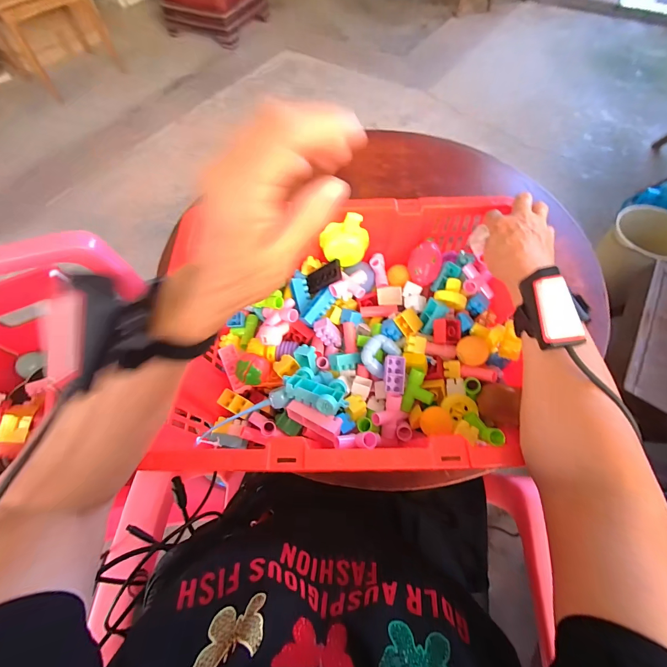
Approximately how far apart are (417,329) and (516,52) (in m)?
2.256

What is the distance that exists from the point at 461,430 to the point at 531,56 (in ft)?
7.766

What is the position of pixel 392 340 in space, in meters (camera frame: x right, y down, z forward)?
(0.083, 0.010, 0.450)

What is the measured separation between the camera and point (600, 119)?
159.7 centimetres

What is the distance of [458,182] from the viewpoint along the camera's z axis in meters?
0.688

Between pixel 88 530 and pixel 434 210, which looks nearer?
pixel 88 530

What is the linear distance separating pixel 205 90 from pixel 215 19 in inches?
14.78

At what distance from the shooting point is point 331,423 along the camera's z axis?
39.0 centimetres

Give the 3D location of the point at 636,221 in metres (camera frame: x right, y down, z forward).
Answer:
(0.901, -0.332, 0.958)

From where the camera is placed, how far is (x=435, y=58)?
74.47 inches

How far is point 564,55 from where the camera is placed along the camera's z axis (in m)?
1.765

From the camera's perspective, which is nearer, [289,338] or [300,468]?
[300,468]

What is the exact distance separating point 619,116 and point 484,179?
1588 mm

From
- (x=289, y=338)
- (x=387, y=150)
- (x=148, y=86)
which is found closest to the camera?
(x=289, y=338)

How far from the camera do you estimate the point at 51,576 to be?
21.1 centimetres

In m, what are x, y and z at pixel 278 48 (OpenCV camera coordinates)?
(-0.327, -1.699, 1.922)

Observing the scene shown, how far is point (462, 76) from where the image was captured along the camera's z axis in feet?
6.019

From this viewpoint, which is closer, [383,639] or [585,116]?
[383,639]

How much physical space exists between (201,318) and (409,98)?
2112 mm

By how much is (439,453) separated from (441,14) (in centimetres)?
272.3

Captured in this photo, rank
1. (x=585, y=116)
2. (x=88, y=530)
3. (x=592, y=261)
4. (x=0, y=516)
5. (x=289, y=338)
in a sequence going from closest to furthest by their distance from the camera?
(x=0, y=516) < (x=88, y=530) < (x=289, y=338) < (x=592, y=261) < (x=585, y=116)

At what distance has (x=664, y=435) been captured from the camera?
71.8 centimetres

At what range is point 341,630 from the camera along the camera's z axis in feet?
0.762
